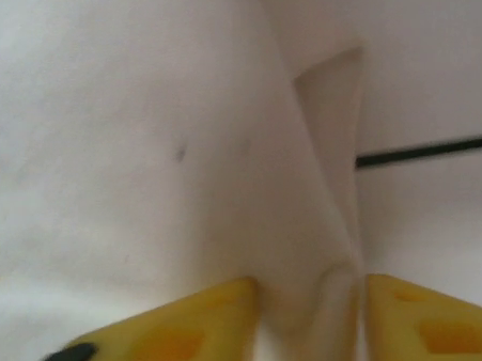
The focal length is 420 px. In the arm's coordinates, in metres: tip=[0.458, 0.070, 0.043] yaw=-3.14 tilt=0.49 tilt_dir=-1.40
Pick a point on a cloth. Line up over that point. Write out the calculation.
Cloth: pixel (158, 101)
Where the gripper would land: (311, 291)
Error right in the image ≈ -0.045 m
Error up in the image ≈ 0.048 m
Image right, in the arm's axes = (cos(yaw), sin(yaw)) = (cos(-3.14), sin(-3.14)) = (-1.000, -0.002)
Image up, in the arm's axes = (-sin(yaw), cos(yaw)) = (0.002, -1.000)
Move = error right * image right + error up * image up = -0.045 * (-1.000, -0.002) + 0.048 * (0.002, -1.000) = (0.045, -0.048) m
Target = tip + move = (0.458, 0.070) + (0.045, -0.048) = (0.503, 0.022) m
Distance to move = sqrt(0.045^2 + (-0.048)^2) = 0.066 m
Lined up already (within 0.02 m)? 0.066 >= 0.02, so no
